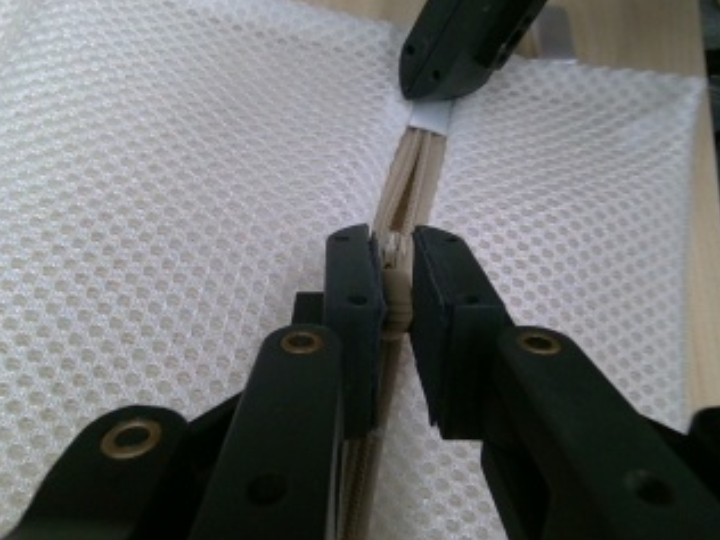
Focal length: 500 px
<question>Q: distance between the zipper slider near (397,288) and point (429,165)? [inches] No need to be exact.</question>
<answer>About 2 in, straight-line.</answer>
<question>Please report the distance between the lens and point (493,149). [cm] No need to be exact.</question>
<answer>Estimated at 15 cm.</answer>
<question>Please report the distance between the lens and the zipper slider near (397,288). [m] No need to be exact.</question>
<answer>Depth: 0.10 m.</answer>
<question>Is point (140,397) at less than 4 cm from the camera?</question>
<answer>no</answer>
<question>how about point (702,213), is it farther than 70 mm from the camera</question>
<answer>yes</answer>
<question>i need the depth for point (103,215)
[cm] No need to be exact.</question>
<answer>I'd say 12 cm.</answer>
